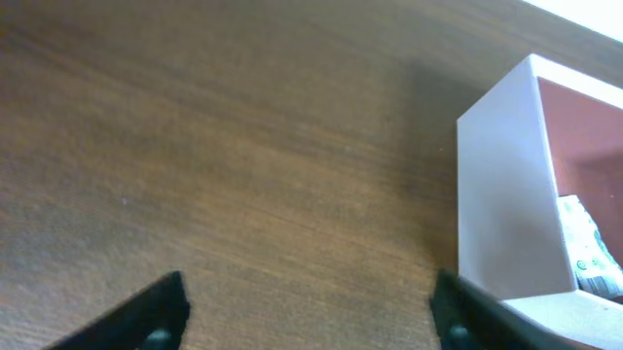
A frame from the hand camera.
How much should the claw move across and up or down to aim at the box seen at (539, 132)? right 6 inches; up 0 inches
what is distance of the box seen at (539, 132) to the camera around 9 inches
